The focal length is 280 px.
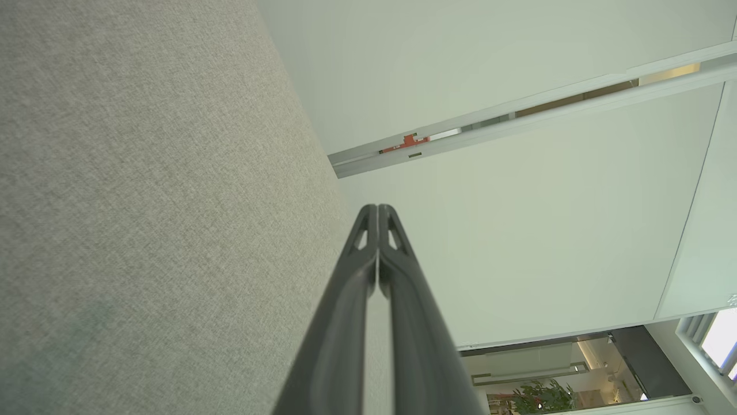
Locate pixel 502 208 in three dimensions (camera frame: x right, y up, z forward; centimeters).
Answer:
(40.3, -3.2, 83.3)

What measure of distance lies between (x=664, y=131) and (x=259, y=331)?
3.268 feet

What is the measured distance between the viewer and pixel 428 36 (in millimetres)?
625

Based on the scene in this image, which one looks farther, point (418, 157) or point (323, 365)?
point (418, 157)

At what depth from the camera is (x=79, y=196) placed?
0.132m

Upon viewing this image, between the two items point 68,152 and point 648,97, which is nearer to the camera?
point 68,152

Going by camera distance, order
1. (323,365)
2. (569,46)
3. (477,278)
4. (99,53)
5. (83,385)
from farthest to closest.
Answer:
(477,278), (569,46), (99,53), (83,385), (323,365)

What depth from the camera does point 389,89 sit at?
0.692 meters

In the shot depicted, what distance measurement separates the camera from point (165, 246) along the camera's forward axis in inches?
6.57

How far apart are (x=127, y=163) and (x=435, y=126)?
673mm

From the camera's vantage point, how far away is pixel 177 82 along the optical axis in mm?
201

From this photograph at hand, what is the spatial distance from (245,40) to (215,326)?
0.285 m

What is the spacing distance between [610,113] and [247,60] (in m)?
0.819

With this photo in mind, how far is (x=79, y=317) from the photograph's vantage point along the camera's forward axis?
12.3 centimetres

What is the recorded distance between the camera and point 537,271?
0.948 metres

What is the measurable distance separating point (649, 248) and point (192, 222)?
1.236m

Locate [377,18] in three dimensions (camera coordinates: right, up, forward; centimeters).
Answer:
(2.2, 39.7, 61.8)

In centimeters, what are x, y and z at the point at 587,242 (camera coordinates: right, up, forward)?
(69.4, -14.2, 87.0)

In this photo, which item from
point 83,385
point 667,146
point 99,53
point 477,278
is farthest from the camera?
point 477,278

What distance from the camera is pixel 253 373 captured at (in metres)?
0.208

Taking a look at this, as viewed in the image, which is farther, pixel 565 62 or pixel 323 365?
pixel 565 62

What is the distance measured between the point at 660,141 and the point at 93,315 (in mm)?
1072

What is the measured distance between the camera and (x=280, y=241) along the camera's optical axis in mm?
270
